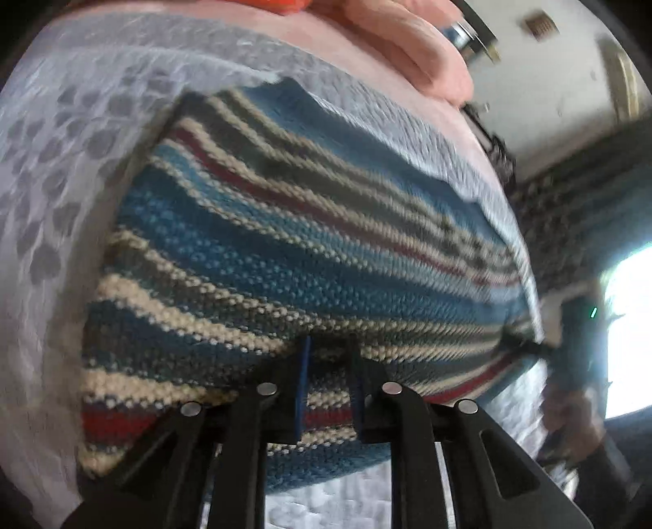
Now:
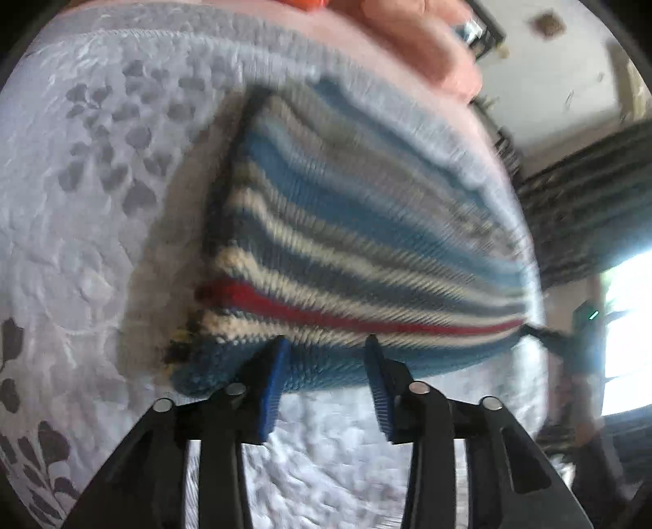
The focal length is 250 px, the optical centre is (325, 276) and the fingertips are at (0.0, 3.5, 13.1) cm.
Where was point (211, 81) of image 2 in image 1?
[141, 102]
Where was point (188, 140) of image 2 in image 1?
[102, 181]
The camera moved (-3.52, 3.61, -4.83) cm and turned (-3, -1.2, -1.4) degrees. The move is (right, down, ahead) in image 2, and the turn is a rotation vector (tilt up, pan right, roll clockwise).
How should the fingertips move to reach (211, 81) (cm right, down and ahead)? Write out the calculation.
Match in image 1: (141, 102)
Lens distortion: too large to triangulate
Estimated depth ≈ 15.5 cm
Right of the camera ≈ -10.3 cm
Down from the camera ≈ -17.6 cm
From the fingertips = (right, down, depth) − fingertips = (-10.3, -17.6, 15.5) − (0.0, 3.5, 13.1) = (-10.3, -21.1, 2.4) cm
Between the fingers? no
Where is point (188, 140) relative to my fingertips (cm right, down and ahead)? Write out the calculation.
Match in image 1: (102, 181)
Lens distortion: too large to triangulate
Estimated depth ≈ 13.8 cm
Right of the camera ≈ -9.8 cm
Down from the camera ≈ -9.7 cm
From the fingertips = (right, down, depth) − fingertips = (-9.8, -9.7, 13.8) − (0.0, 3.5, 13.1) = (-9.8, -13.2, 0.7) cm
Between the fingers? no
